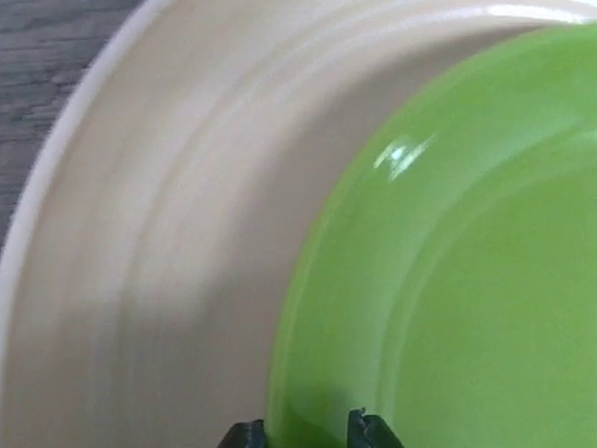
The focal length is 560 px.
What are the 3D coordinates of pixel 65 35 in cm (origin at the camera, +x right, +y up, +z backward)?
(-6.4, 5.1, -15.5)

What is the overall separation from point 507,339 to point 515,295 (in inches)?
0.41

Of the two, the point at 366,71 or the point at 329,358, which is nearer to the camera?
the point at 329,358

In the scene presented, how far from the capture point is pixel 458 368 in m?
0.119

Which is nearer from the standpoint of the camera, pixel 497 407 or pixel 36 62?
pixel 497 407

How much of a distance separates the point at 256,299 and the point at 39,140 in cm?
7.1

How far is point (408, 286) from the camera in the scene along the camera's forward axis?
0.123 m

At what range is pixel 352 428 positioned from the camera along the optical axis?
0.085 meters

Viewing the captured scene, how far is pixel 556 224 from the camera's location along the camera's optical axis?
131 mm

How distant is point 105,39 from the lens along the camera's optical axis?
156mm

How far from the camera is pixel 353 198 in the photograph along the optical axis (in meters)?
0.120

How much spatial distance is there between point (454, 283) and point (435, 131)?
0.034 m

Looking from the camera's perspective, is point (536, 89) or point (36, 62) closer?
point (536, 89)

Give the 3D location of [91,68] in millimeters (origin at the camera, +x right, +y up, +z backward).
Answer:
(-55, 41, -150)

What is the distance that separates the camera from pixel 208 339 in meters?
0.122

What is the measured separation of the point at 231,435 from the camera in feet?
0.268

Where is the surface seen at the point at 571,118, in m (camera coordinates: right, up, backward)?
(0.065, 0.025, -0.133)

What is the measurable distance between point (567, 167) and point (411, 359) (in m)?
0.061

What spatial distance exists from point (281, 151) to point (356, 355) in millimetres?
54

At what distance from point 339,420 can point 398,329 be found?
0.079 feet

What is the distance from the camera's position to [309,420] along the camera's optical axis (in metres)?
0.103
